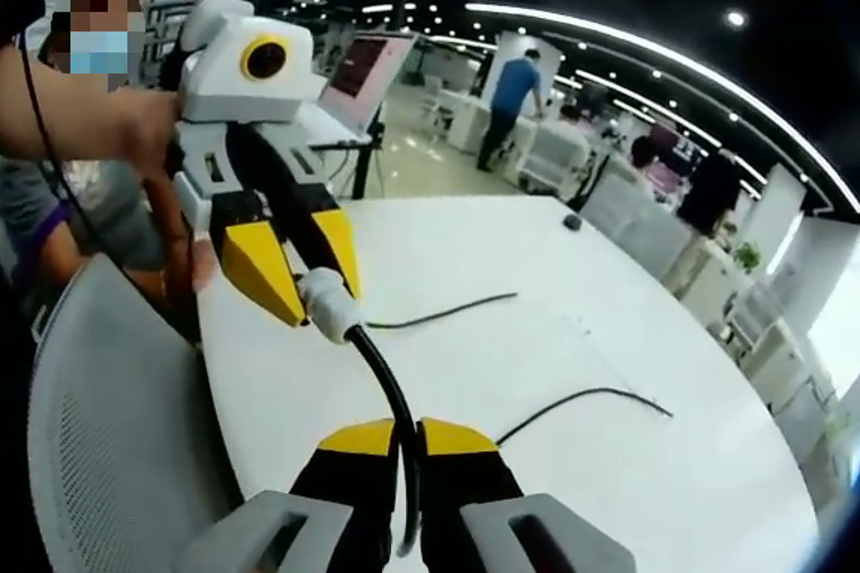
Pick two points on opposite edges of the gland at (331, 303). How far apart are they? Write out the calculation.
Physical span ≈ 1.9 cm
Edges: (308, 318), (348, 293)
Apparent span = √((348 − 308)² + (318 − 293)²) = 47 px
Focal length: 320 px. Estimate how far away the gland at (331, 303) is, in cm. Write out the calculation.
Depth = focal length × physical span ÷ apparent span = 320 × 1.9 ÷ 47 = 12.9 cm
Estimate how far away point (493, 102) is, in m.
3.18
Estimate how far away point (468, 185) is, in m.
3.14
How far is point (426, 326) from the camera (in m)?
0.45
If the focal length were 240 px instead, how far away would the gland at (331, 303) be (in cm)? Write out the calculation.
Depth = focal length × physical span ÷ apparent span = 240 × 1.9 ÷ 47 = 9.7 cm
